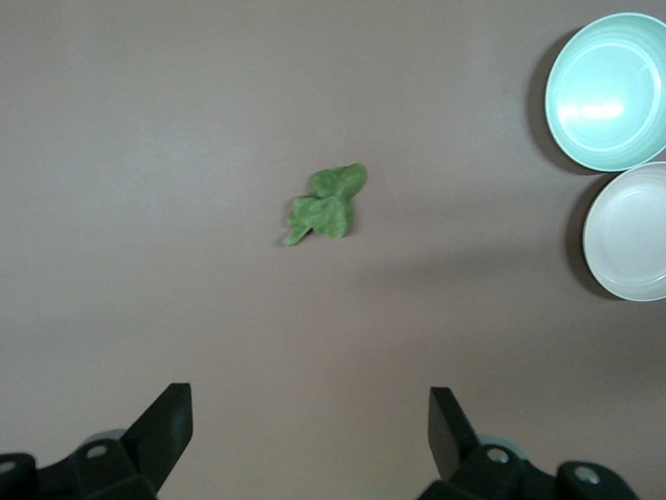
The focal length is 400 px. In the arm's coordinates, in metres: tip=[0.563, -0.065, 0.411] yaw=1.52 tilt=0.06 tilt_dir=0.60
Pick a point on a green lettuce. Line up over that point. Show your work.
Green lettuce: pixel (326, 204)
Where the gripper would land: (318, 259)
Error right in the picture ≈ 0.012 m
Error up in the picture ≈ 0.077 m
Picture right, in the arm's axes = (cos(yaw), sin(yaw)) = (cos(1.52), sin(1.52)) = (0.051, 0.999)
Picture up, in the arm's axes = (-sin(yaw), cos(yaw)) = (-0.999, 0.051)
Move = error right × picture right + error up × picture up = 0.012 × (0.051, 0.999) + 0.077 × (-0.999, 0.051) = (-0.076, 0.016) m
Goal = tip + move = (0.563, -0.065) + (-0.076, 0.016) = (0.487, -0.049) m
Length of the move = √((-0.076)² + 0.016²) = 0.078 m
Lined up before the move (within 0.02 m)? 0.078 ≥ 0.02, so no
